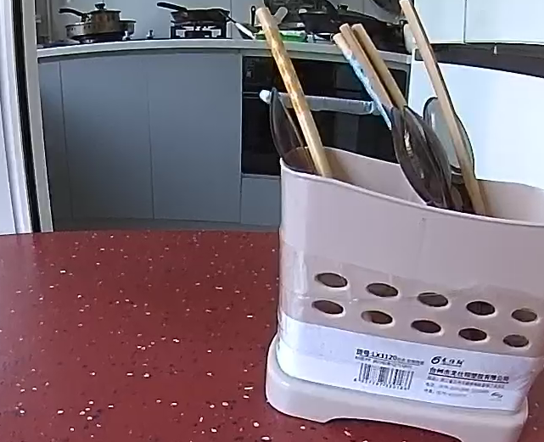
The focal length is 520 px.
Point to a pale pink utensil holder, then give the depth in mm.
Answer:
[418,305], 233 mm

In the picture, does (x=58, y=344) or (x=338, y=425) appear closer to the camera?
(x=338, y=425)

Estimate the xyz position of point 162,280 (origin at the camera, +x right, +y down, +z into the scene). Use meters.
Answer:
(-0.088, 0.047, 0.417)

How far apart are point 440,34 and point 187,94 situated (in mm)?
988

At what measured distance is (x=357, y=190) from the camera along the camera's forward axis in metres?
0.219

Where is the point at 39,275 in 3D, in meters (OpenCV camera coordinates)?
(-0.197, 0.040, 0.415)

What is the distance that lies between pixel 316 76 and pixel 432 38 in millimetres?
696

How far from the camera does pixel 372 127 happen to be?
1864 mm

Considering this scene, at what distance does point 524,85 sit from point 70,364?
0.690 m

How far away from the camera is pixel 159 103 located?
72.34 inches

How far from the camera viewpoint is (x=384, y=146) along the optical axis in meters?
1.887

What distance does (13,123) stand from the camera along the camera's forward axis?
0.490 metres

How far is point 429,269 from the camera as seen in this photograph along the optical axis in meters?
0.225

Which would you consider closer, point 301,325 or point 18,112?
point 301,325

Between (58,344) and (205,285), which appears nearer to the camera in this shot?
(58,344)

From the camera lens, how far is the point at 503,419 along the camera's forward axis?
244 millimetres

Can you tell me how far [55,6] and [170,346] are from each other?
2.308m

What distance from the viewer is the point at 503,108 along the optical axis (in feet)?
2.480
